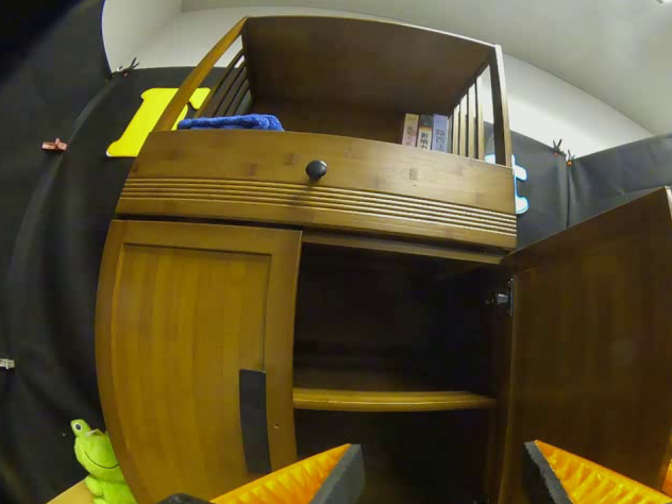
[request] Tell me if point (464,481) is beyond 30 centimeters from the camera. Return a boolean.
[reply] True
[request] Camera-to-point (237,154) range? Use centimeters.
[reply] Approx. 44.1 centimeters.
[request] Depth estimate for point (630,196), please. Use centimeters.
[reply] Approx. 89.6 centimeters.
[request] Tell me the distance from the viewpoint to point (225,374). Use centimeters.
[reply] Approx. 37.7 centimeters.
